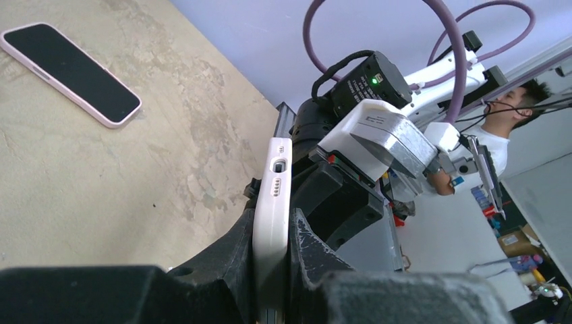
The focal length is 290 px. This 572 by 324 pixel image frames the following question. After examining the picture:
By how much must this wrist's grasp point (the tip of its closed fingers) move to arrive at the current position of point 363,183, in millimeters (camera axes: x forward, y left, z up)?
(74, -64, 10)

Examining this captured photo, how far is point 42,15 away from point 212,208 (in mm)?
348

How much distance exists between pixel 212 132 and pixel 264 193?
0.458 m

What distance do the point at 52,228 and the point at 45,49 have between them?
22.6cm

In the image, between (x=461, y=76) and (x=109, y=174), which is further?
(x=109, y=174)

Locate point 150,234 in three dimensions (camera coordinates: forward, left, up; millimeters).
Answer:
(354, 171, -86)

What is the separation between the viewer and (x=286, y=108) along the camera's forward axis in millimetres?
832

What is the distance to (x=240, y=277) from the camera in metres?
0.075

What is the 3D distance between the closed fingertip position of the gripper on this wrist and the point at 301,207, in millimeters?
65

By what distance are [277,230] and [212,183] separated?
39.8cm

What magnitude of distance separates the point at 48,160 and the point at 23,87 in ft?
0.309

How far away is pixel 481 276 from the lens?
2.347 metres

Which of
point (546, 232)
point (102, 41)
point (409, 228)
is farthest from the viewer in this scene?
point (409, 228)

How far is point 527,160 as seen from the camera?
2.782 metres

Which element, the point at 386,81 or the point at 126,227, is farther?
the point at 126,227

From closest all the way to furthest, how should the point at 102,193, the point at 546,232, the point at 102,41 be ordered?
the point at 102,193, the point at 102,41, the point at 546,232

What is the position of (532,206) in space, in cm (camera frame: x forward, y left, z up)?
(256.7, -217.0, -37.6)

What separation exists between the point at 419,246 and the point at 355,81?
295.2 cm

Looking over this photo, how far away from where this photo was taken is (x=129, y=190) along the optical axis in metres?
0.360

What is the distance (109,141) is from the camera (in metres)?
0.371

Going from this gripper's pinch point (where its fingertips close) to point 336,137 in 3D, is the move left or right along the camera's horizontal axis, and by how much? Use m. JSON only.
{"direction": "right", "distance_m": 0.042}

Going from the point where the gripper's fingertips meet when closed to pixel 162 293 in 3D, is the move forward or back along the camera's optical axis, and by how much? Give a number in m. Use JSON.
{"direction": "back", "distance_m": 0.111}

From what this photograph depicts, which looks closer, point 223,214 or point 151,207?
point 151,207

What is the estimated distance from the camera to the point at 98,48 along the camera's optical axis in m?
0.429

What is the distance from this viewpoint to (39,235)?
0.271 m

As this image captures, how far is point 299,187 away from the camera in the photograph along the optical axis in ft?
0.677

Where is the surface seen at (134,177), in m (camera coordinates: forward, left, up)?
(0.374, 0.202, -0.017)
